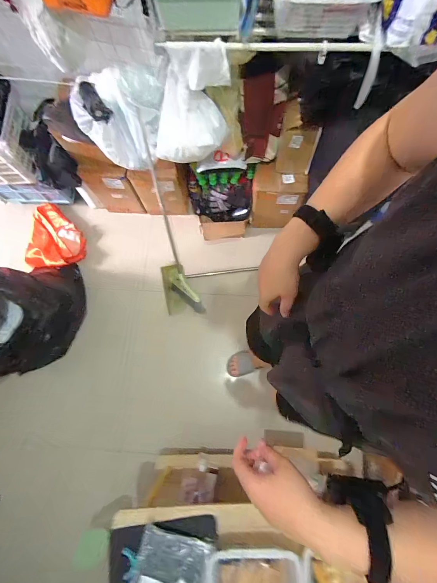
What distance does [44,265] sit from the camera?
5.076 ft

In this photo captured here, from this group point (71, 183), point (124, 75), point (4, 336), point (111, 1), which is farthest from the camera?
point (71, 183)

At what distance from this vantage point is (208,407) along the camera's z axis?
1354 millimetres

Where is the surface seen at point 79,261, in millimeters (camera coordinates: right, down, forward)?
(-835, -182, 1581)

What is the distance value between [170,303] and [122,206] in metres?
0.710

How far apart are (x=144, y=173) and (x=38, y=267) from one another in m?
0.844

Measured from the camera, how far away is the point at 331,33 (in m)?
0.701

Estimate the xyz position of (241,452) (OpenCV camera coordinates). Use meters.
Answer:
(0.035, 0.244, 0.395)

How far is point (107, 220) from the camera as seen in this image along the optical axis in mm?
1713

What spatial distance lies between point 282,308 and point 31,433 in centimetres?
169.8

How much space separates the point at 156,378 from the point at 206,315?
0.417 metres

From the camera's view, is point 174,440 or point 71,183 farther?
point 71,183

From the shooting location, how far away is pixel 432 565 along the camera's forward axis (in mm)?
252

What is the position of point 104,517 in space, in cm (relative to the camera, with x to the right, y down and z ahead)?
(-53.1, 105.6, 122.2)

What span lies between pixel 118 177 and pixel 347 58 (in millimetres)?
1042

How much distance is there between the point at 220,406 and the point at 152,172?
3.845 feet

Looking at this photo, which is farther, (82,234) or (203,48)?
(82,234)

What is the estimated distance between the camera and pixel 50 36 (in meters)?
0.806

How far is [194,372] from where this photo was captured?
1382mm

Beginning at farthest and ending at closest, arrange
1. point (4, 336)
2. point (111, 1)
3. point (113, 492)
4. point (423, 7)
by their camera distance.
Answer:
point (113, 492) > point (4, 336) > point (111, 1) > point (423, 7)

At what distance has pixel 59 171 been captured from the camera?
56.19 inches

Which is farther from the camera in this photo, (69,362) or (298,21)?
(69,362)

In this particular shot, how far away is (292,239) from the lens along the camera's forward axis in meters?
0.376
